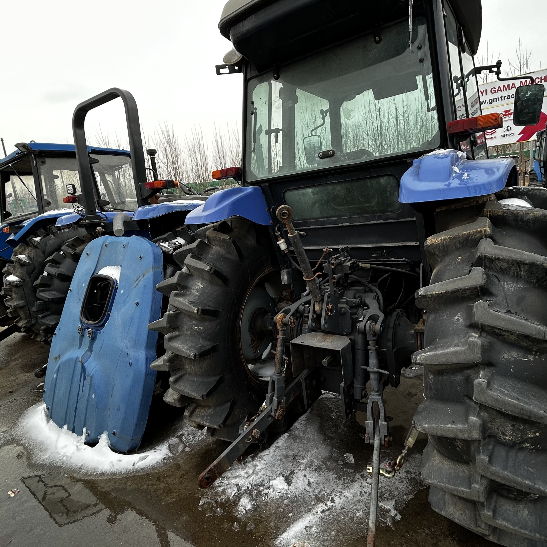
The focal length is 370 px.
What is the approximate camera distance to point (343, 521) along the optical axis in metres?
1.76

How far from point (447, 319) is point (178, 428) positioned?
223cm

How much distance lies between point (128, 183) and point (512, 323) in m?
6.03

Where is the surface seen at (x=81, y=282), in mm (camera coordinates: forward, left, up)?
(3095, 1540, -66)

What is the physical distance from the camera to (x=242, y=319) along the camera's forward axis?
95.3 inches

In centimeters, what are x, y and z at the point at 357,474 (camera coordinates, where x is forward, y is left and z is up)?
(204, -46, -109)

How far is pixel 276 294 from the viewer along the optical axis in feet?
9.01

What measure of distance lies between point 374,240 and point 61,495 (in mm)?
2364

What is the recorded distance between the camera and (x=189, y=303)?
2.10 m

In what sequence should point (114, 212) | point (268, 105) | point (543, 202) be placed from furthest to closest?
point (114, 212), point (268, 105), point (543, 202)

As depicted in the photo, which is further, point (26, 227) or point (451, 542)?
point (26, 227)

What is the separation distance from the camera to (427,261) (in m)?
1.56

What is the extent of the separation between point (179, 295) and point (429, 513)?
1662 millimetres

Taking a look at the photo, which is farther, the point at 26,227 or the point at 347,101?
the point at 26,227

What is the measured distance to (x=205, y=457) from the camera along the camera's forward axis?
7.97 feet

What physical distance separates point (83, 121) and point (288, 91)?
2291mm

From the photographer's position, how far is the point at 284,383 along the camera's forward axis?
6.57 ft

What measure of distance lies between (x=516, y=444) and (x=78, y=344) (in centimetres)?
285

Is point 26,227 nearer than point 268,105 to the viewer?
No

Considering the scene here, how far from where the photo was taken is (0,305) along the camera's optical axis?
581cm

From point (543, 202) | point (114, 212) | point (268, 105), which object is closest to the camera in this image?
point (543, 202)

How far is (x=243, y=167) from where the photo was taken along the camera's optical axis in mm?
2563

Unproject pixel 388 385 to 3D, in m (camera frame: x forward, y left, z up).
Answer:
(2.01, -0.63, -0.60)
